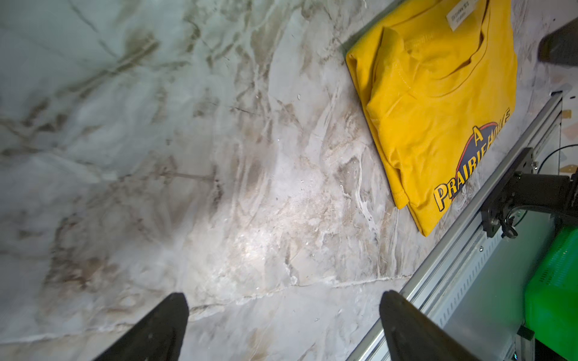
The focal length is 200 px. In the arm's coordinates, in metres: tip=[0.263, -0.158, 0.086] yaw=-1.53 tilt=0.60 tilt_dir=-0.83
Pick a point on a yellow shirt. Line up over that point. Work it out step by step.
Yellow shirt: pixel (438, 109)
Where the gripper would land: (243, 245)
Offset right in the picture ≈ 0.226 m
Offset up in the picture ≈ 0.119 m
Picture right, in the arm's axes = (cos(yaw), sin(yaw)) = (cos(-1.53), sin(-1.53)) = (0.041, -0.999)
Picture up, in the arm's axes = (-sin(yaw), cos(yaw)) = (0.999, 0.041)
Move = offset right × picture right + offset up × picture up = 0.226 × (0.041, -0.999) + 0.119 × (0.999, 0.041) = (0.128, -0.221) m
Target = tip + move = (0.263, -0.158) + (0.128, -0.221) = (0.391, -0.379) m
Length of the move = √(0.128² + (-0.221)²) = 0.255 m
Lined up before the move (within 0.02 m)? 0.255 ≥ 0.02, so no
